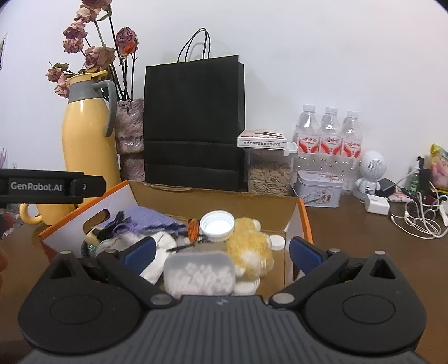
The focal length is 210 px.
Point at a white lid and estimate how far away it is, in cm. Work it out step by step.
Pixel: (217, 224)
Edges: (199, 224), (234, 224)
Span in the image = 234 - 199 = 35 px
Real span ~ 4.1 cm
Distance = focal length * real span / span in the image = 210 * 4.1 / 35 = 24.6 cm
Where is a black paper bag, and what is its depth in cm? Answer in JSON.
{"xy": [193, 123], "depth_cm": 47.3}
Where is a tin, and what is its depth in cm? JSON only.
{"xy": [319, 186], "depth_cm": 43.0}
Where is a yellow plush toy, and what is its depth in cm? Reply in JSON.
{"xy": [249, 252], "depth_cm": 21.4}
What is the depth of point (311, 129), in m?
0.485
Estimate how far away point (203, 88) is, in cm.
43.8
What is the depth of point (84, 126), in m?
0.366
